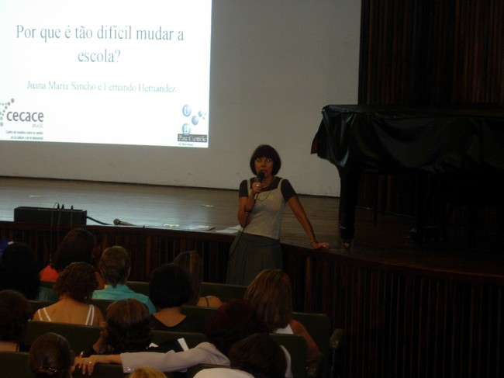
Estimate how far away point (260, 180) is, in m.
12.04
